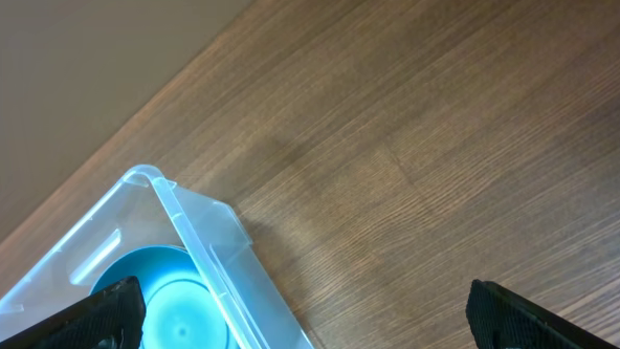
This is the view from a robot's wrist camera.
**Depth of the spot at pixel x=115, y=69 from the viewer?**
I'd estimate 45.4 centimeters.

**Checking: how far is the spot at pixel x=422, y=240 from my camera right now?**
It's roughly 34.4 centimeters from the lens.

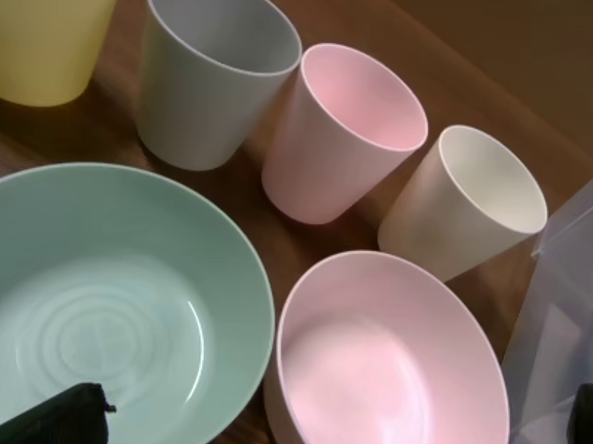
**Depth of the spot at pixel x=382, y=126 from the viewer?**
I'd estimate 28.5 centimeters.

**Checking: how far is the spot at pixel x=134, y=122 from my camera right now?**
It's roughly 28.6 centimeters from the lens.

